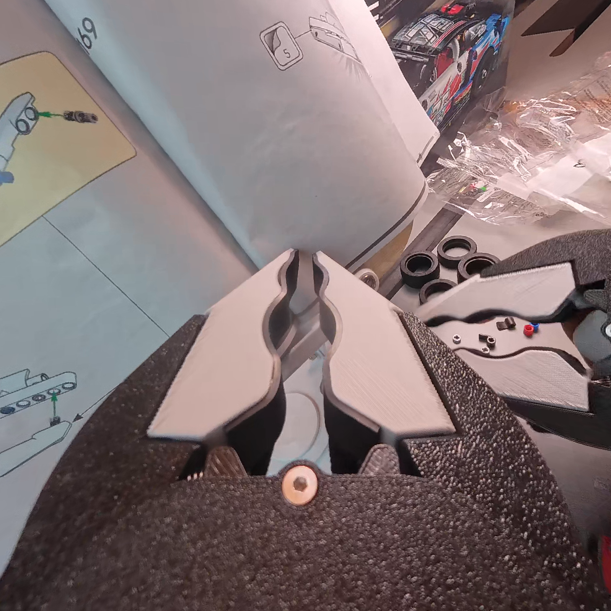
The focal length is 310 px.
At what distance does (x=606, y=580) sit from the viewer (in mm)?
171

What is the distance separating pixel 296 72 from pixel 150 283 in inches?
4.55

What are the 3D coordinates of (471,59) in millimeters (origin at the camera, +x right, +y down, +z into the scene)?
(213, -316, 369)

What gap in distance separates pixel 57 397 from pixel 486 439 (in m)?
0.151

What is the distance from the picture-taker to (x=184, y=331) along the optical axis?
91mm

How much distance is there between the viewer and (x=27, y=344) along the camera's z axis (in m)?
0.122

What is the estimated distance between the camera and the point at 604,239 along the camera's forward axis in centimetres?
13.2

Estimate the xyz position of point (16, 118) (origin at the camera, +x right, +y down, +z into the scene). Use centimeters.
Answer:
(-9.9, -6.4, 10.5)

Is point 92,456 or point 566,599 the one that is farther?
point 92,456

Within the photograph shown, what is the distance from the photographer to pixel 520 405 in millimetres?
146

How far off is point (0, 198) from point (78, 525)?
0.115 m

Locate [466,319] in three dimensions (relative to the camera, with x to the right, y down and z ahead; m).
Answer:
(0.091, 0.007, 0.172)

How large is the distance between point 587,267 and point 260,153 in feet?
0.511

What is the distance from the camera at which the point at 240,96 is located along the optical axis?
0.127m

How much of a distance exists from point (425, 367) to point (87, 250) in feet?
0.418

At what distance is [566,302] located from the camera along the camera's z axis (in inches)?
5.46

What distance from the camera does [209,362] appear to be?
0.266 ft

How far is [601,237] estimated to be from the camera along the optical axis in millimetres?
133

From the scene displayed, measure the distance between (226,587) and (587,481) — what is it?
274mm
